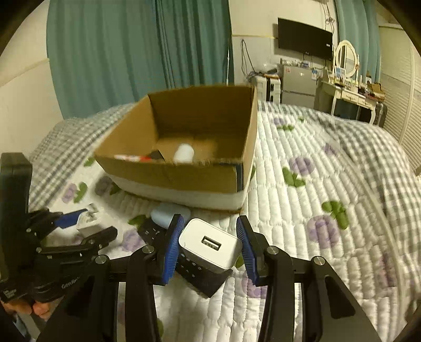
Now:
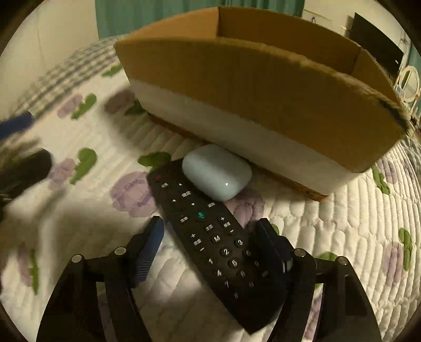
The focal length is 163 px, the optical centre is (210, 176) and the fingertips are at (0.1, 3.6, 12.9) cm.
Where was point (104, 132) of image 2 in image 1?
[101, 209]
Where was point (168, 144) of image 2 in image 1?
[142, 208]
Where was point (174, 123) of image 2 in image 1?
[140, 195]
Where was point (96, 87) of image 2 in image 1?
[82, 176]
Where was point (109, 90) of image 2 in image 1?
[93, 177]
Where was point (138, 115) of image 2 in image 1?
[118, 193]
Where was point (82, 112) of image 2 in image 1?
[80, 197]
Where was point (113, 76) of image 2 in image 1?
[92, 165]
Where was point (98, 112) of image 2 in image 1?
[91, 196]
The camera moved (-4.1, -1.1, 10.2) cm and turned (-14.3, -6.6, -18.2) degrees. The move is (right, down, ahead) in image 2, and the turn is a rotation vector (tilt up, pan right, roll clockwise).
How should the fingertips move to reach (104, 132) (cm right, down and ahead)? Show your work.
Match in image 1: (101, 209)
Lens distortion: too large to triangulate
Depth ≈ 15.4 cm
Right of the camera ≈ -12.2 cm
Down from the camera ≈ -5.1 cm
Offset = (right, down, depth) - fingertips = (-12.2, -5.1, 15.4) - (0.1, 3.6, 12.9) = (-12.3, -8.7, 2.5) cm
Between the fingers? no
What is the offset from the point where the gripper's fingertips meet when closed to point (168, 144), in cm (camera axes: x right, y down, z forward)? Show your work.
Match in image 1: (142, 208)
Lens distortion: small
With the camera's turn undone = (142, 208) rotated by (14.3, 6.6, 18.2) degrees = (163, 148)
Disparity in x = 163 - 168 = -5 px, too small to triangulate
Depth ≈ 15.6 cm
Right of the camera ≈ -4.2 cm
Down from the camera ≈ -3.2 cm
Offset = (right, down, depth) - fingertips = (-4.2, -3.2, 15.6) - (0.1, 3.6, 12.9) = (-4.3, -6.8, 2.7) cm
Between the fingers? no
